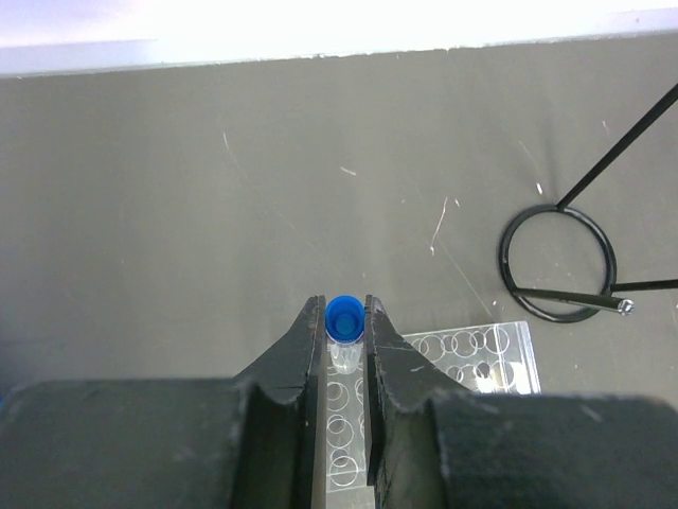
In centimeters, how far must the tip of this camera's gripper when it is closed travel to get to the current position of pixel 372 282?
12.3

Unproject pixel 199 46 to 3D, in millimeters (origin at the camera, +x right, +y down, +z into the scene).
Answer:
(-105, -151, 297)

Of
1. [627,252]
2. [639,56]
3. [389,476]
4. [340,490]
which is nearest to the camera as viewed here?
[389,476]

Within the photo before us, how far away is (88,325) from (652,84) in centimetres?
43.9

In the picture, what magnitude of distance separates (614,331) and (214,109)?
31.3 cm

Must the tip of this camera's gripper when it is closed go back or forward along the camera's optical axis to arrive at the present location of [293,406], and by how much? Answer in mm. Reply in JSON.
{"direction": "back", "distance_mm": 92}

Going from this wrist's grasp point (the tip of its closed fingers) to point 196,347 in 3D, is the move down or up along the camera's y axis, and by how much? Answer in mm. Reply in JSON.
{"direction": "down", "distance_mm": 38}

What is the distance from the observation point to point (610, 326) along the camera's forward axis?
0.901ft

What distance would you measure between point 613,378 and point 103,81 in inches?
15.81

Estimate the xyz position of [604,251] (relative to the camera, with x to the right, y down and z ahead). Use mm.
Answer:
(180, -2, 284)

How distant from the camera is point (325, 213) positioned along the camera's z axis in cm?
27.8

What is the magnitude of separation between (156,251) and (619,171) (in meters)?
0.329

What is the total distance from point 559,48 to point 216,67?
0.262m

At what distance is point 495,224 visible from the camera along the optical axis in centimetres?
28.4

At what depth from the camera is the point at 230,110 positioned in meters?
0.290

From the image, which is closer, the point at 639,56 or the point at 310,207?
the point at 310,207

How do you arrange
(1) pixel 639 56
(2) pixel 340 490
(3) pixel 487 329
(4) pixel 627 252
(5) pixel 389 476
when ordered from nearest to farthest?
1. (5) pixel 389 476
2. (2) pixel 340 490
3. (3) pixel 487 329
4. (4) pixel 627 252
5. (1) pixel 639 56

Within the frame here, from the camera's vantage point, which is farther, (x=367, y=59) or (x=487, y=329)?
(x=367, y=59)

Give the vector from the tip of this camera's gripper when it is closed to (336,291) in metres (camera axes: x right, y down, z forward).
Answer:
(-0.006, 0.004, 0.119)

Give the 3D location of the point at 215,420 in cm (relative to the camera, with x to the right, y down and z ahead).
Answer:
(-1.1, 1.4, 3.6)

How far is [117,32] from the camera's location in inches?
11.22

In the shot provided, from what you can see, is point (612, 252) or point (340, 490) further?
point (612, 252)

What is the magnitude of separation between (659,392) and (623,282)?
0.074 metres

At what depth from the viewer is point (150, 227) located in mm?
269

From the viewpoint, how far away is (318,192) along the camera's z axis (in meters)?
0.281

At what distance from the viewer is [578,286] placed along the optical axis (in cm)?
27.9

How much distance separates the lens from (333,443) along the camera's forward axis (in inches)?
9.62
